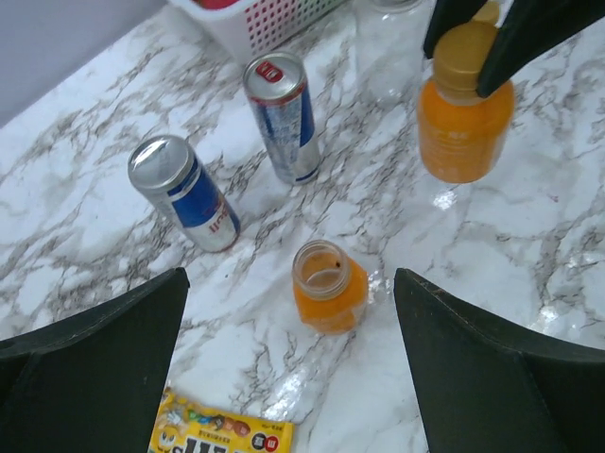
[request] What are the coordinates, in mm, of the orange bottle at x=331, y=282 in a camera-centered frame with axes x right, y up, z backward?
[reply] [18, -35, -253]
